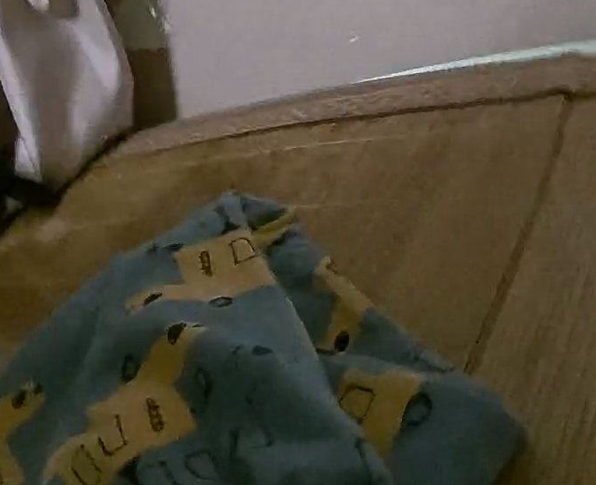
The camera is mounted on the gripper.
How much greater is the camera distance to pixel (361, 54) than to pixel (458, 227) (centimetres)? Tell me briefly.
About 20.2 centimeters further away.

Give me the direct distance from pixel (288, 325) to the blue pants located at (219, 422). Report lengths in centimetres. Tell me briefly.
I'd say 5.0 centimeters.

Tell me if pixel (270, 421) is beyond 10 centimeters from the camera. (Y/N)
Y

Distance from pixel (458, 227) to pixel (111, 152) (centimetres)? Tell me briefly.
Straight line: 41.6 centimeters.

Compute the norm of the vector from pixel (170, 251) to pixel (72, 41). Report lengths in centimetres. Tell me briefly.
Best guess: 34.2 centimeters.

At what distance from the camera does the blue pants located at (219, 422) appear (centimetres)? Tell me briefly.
Its depth is about 18.8 centimeters.

